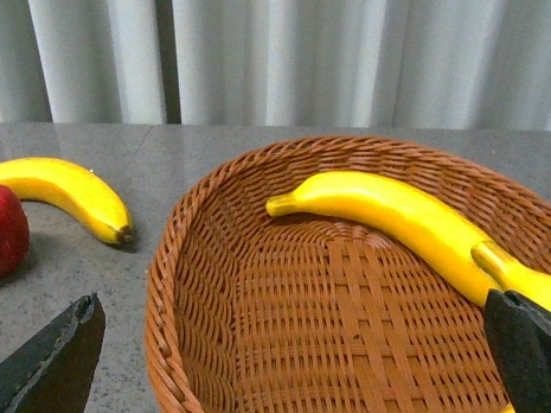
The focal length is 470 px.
(1) Locate a banana and estimate the distance from the camera (mm). Not visible? Then just say "n/a".
Solution: (396, 220), 361 millimeters
(2) pixel (380, 135) further from lens than pixel (10, 305)
(Y/N)
Solution: Y
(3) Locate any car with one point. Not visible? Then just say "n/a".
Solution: n/a
